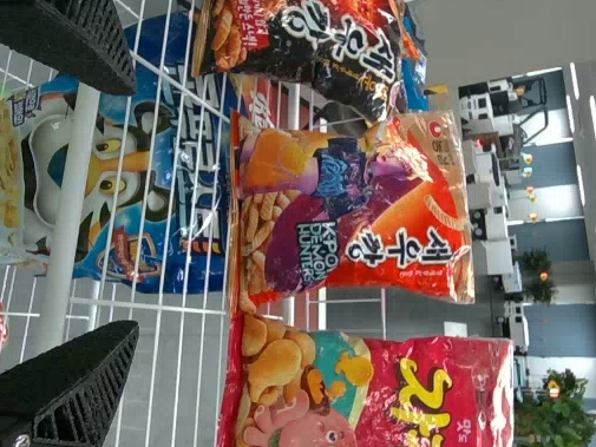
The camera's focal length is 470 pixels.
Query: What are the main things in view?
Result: Several colorful snack bags on a white wire rack, black gripper fingers, and a room with plants in the background.
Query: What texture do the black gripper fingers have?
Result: A ridged, grid-like texture.
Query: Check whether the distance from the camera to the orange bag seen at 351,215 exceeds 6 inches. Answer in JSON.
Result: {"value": true}
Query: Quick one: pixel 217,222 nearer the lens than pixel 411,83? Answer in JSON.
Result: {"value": true}
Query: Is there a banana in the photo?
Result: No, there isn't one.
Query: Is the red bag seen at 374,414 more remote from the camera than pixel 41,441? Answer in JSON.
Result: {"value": true}
